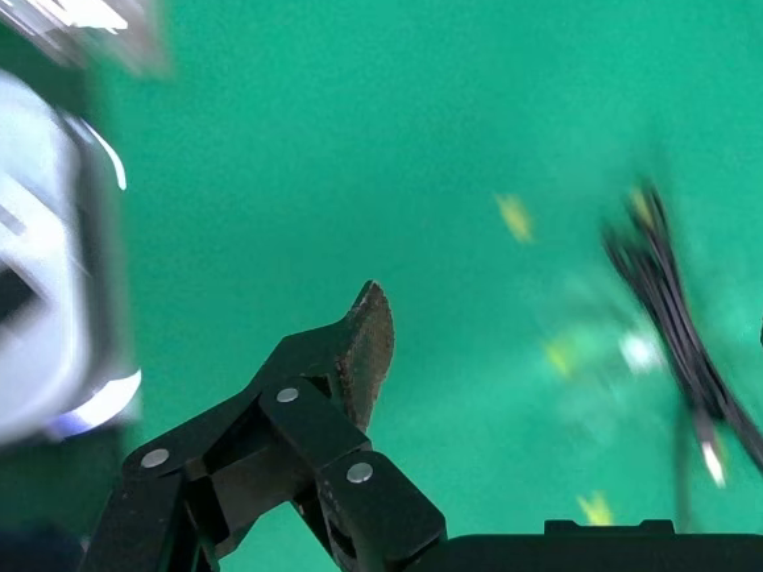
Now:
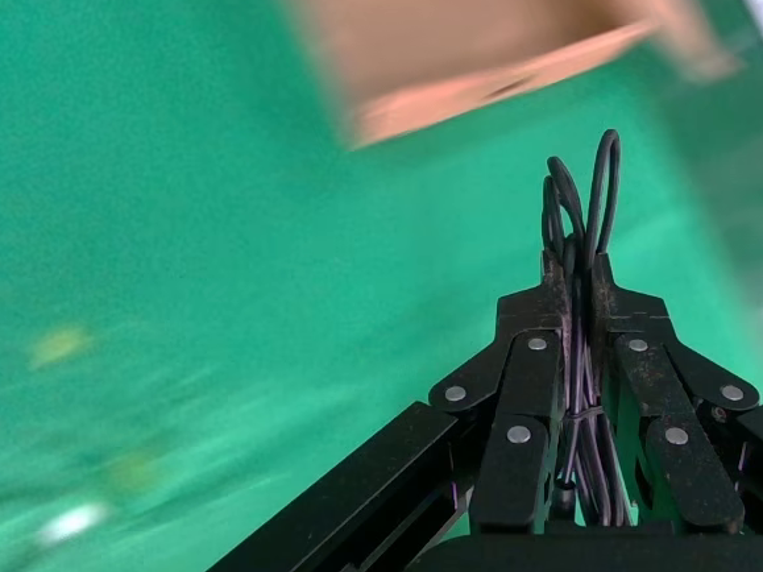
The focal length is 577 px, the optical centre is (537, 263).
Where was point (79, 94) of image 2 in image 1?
out of view
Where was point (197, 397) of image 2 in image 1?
[726, 269]
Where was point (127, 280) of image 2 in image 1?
[691, 156]
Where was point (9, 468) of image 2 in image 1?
[603, 279]
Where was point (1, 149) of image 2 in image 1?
[628, 32]
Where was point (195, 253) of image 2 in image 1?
[739, 148]
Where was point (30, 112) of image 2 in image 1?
[648, 7]
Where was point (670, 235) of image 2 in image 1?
out of view
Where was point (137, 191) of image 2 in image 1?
[707, 86]
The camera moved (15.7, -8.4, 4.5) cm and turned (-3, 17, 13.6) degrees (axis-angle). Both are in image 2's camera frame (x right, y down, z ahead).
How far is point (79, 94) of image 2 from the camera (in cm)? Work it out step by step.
In image 1: out of view, so can't triangulate
Depth ~ 25.9 cm
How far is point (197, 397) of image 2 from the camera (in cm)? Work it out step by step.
In image 1: (726, 269)
Lens distortion: small
Without the rotation = (726, 269) rotated by (3, -17, -13.6) degrees = (543, 216)
Shift in x = 543 - 197 = 346 px
Pixels from centre = 543 - 537 = 6 px
Depth = (focal length * move right - pixels from centre * move ahead) / shift = (577 * 15.7 - 6 * 4.5) / 346 = (9058.9 - 27) / 346 = 9031.9 / 346 = 26.1 cm
